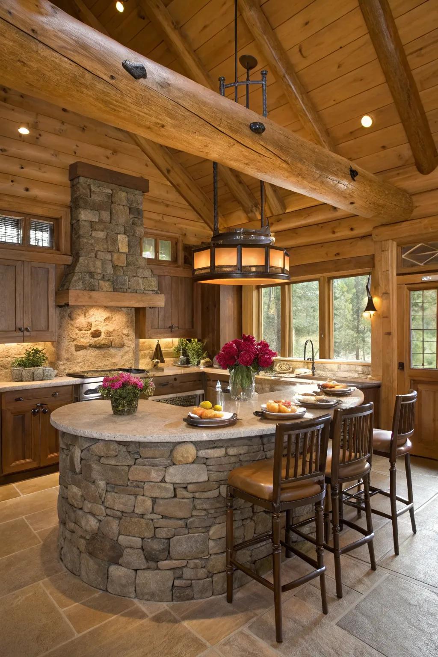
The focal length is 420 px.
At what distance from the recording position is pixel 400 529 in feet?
11.0

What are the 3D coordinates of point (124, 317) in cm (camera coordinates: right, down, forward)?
(-141, -16, 620)

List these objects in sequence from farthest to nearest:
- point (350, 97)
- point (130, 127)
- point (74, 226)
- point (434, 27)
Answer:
point (74, 226), point (350, 97), point (434, 27), point (130, 127)

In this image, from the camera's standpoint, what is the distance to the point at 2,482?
4.46 meters

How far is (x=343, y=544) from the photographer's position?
3.10 m

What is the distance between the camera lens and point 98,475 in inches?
103

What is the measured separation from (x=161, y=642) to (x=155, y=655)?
0.09m

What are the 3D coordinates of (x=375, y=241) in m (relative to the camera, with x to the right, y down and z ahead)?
(2.10, -1.16, 5.57)

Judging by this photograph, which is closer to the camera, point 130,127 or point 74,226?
point 130,127

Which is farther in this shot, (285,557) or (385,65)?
(385,65)

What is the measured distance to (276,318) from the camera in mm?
7070

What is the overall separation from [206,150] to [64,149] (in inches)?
131

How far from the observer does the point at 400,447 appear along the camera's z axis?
11.0 feet

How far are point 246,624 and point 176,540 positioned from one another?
0.58 metres

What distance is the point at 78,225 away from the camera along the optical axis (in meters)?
5.47

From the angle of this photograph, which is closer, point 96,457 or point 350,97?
point 96,457

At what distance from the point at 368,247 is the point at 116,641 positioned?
17.0 feet

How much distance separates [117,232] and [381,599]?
5.06 metres

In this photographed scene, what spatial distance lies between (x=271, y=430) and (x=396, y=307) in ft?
11.6

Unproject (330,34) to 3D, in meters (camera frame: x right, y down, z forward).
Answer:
(1.15, -3.03, 4.28)

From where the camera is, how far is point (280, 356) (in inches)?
273

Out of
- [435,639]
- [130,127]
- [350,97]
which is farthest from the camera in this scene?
[350,97]

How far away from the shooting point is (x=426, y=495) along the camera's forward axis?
13.3 ft
